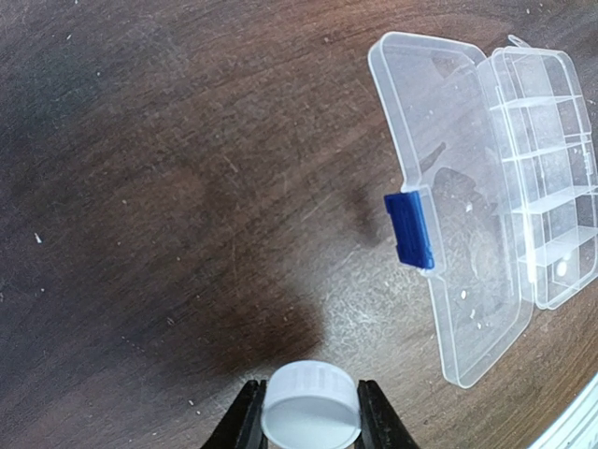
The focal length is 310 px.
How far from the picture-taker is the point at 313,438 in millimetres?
77

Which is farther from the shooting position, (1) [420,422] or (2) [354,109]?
(1) [420,422]

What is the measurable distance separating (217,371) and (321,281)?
0.183 feet

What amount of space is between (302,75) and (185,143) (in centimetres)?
5.1

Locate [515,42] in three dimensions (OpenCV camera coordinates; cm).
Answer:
(10.6, -9.8, 11.6)

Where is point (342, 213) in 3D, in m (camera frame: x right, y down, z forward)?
(0.013, -0.008, 0.117)

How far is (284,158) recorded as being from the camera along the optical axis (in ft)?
0.365

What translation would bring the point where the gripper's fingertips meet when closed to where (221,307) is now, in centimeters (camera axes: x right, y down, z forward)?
(-3.3, -2.6, 1.9)

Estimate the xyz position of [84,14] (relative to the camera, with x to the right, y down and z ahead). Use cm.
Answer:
(-9.7, -9.6, 9.0)

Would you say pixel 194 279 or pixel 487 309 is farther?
pixel 487 309

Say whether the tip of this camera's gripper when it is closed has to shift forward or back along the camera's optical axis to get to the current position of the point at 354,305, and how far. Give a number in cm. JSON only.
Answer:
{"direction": "forward", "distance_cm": 2.8}

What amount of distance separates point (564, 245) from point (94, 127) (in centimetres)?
23.0

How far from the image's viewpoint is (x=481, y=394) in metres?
0.140

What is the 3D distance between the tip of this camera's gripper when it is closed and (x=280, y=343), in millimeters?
29

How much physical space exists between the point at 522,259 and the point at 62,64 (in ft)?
0.747

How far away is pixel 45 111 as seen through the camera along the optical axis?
9.2 centimetres

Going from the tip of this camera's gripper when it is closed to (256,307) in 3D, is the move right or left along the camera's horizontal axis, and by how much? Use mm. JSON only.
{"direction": "left", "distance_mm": 20}

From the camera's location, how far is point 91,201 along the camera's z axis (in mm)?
100

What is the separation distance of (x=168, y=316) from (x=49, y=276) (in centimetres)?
5.6

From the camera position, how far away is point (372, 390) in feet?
0.278

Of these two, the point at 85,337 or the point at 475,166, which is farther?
the point at 475,166

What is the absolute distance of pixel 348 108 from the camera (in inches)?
4.46

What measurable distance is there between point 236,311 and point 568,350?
0.213 meters

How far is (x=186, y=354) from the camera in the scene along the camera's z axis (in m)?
0.111

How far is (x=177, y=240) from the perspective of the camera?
0.353ft
